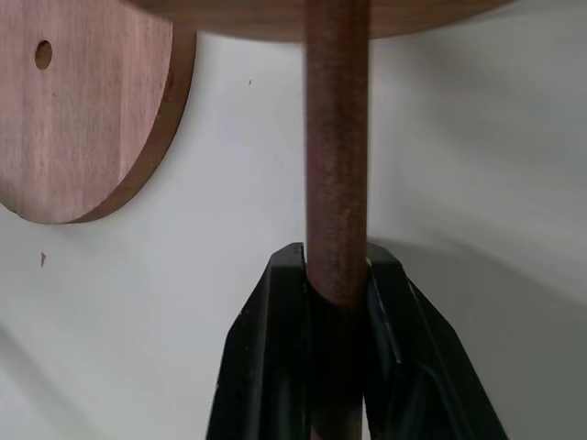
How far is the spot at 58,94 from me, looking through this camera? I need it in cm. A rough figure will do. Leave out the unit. 15
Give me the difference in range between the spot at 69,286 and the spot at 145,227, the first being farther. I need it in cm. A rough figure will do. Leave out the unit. 2
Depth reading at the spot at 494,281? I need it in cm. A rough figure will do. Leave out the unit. 10
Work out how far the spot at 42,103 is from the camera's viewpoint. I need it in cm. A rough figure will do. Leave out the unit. 16
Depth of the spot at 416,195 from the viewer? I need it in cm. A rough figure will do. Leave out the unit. 10
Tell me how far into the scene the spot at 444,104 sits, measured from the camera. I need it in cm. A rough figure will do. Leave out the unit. 10
